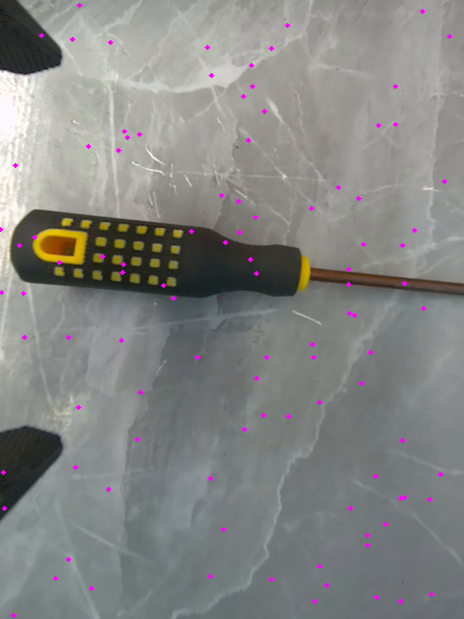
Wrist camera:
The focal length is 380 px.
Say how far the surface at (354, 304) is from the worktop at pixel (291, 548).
approximately 9.4 cm
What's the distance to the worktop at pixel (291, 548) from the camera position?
approximately 15.3 cm
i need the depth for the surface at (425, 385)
approximately 15.0 cm
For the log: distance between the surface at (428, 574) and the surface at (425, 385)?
approximately 6.9 cm
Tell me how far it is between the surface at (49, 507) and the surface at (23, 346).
approximately 6.0 cm
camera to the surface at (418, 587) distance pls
approximately 15.3 cm
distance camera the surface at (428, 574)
approximately 15.2 cm
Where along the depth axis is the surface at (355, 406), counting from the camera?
approximately 15.1 cm
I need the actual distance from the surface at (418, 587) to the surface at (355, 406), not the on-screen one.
approximately 6.9 cm
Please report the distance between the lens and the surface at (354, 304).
approximately 14.9 cm
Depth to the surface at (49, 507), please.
approximately 15.5 cm
